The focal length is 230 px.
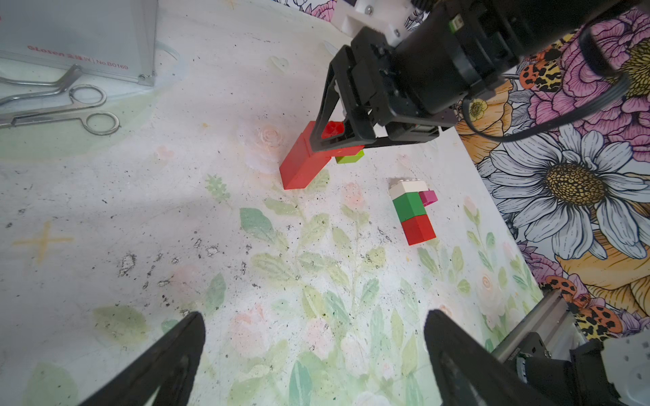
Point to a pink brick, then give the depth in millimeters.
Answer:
(429, 197), 405 millimeters

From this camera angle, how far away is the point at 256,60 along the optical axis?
384mm

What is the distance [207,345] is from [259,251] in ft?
0.306

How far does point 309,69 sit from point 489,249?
1.675ft

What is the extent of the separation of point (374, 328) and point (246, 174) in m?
0.245

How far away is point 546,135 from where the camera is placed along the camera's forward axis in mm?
561

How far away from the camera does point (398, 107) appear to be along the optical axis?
0.494ft

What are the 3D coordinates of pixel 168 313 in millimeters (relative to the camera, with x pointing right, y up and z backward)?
(-133, -98, -203)

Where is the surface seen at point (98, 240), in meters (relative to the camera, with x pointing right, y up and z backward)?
(-0.193, -0.037, -0.201)

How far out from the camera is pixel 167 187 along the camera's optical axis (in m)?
0.243

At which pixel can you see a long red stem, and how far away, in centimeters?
(302,158), 26.2 centimeters

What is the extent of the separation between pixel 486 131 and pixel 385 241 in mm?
547

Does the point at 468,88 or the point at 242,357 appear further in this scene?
the point at 242,357

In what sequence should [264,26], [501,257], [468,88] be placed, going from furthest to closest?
[501,257] → [264,26] → [468,88]

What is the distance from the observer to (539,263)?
58.7 centimetres

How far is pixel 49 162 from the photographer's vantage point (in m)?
0.206

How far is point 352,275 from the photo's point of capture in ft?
1.003

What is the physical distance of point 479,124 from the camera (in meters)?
0.676

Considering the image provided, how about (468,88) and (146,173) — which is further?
(146,173)
